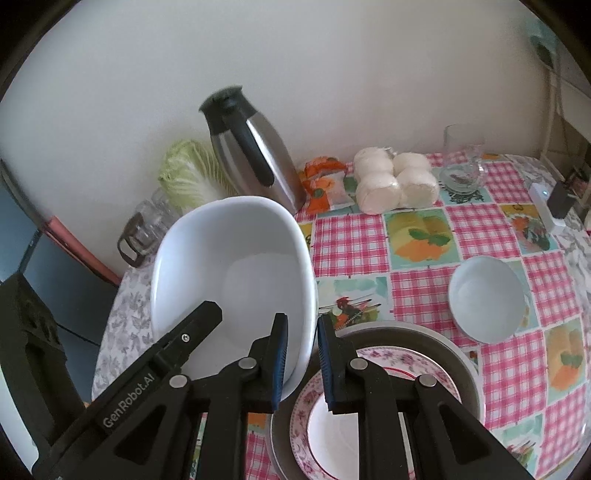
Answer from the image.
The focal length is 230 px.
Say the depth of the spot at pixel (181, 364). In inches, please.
3.8 in

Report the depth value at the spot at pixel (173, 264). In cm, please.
13.7 cm

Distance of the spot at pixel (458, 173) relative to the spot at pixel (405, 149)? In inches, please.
7.5 in

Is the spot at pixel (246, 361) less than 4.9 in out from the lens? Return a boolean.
true

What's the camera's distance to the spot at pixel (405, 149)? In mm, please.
465 mm

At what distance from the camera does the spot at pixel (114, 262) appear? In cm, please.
109.9 cm

